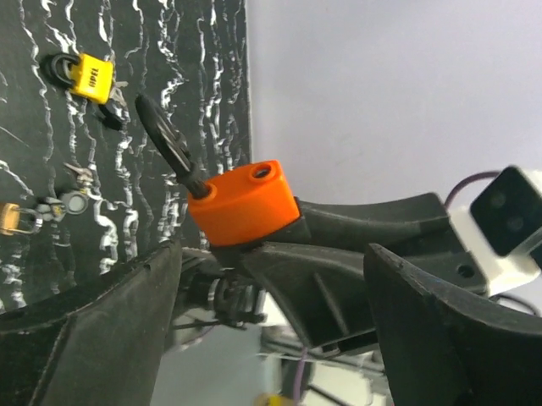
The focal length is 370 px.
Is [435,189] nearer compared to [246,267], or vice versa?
[246,267]

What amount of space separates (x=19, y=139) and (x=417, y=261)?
39.0 cm

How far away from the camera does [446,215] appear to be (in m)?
0.211

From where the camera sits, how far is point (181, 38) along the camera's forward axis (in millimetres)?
569

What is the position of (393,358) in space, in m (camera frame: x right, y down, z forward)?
(0.037, 0.048, 0.110)

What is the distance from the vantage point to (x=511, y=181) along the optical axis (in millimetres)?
207

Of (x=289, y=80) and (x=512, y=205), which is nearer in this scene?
(x=512, y=205)

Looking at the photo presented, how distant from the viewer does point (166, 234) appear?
57.5 centimetres

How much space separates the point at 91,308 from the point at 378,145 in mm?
691

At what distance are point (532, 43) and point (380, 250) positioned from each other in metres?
0.636

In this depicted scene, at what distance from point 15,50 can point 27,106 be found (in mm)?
53

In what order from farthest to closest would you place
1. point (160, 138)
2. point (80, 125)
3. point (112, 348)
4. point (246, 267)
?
point (80, 125) → point (246, 267) → point (160, 138) → point (112, 348)

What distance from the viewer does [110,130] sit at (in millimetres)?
468

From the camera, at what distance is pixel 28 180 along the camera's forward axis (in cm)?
38.3

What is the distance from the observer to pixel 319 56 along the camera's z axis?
0.727 meters

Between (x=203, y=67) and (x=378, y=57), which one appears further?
(x=378, y=57)

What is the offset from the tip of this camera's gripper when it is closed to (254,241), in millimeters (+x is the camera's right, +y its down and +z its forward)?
(-7, -2, 12)

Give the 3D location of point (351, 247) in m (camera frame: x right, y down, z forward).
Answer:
(0.045, 0.025, 0.206)

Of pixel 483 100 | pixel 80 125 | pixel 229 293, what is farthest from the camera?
pixel 483 100

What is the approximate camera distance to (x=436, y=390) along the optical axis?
8.1 cm

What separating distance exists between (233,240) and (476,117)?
0.618m

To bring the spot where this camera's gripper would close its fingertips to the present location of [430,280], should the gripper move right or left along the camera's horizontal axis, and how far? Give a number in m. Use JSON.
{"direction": "right", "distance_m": 0.044}

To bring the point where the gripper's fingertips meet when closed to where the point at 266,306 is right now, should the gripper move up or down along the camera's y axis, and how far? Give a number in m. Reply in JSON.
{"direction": "down", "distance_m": 0.138}

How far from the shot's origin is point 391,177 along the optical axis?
712 mm

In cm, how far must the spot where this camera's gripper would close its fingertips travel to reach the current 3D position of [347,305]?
6.4

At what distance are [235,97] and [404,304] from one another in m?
0.665

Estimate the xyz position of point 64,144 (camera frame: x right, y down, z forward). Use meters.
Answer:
(-0.233, -0.066, 0.415)
